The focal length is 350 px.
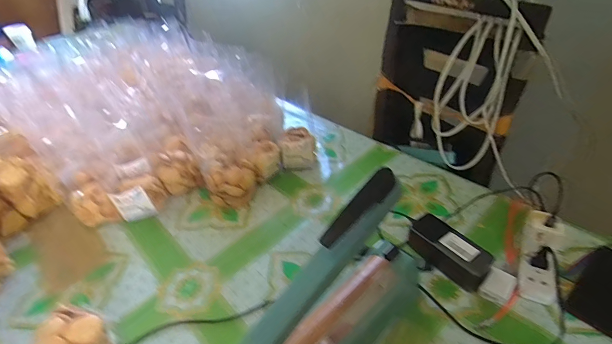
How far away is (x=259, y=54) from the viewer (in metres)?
1.683

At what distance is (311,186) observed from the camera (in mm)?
763

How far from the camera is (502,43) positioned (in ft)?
1.917

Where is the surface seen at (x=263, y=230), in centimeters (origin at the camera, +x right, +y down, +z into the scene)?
(-8.2, 11.2, 66.4)

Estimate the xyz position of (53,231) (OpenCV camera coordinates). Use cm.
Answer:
(-50.8, 12.0, 69.5)

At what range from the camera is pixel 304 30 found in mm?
1508

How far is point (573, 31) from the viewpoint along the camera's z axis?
0.756 metres

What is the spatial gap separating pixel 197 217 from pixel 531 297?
59.5 centimetres

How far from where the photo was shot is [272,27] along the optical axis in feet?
5.046

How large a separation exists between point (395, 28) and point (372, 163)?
1.002ft

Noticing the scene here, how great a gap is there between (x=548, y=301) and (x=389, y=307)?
234mm

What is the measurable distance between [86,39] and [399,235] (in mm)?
1241

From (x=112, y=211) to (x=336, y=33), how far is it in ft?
3.875

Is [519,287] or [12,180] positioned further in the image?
[12,180]

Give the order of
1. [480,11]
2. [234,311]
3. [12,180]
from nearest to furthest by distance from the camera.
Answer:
[234,311] < [480,11] < [12,180]

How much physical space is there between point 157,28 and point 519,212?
123.3 cm

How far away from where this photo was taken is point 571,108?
62.0cm

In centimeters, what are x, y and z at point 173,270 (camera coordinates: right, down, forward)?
(-23.3, 17.3, 60.8)

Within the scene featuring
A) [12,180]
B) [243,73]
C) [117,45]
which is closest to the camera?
[12,180]

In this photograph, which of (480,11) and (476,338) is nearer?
(476,338)

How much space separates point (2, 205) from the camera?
2.180 ft

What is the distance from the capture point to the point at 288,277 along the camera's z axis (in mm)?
579
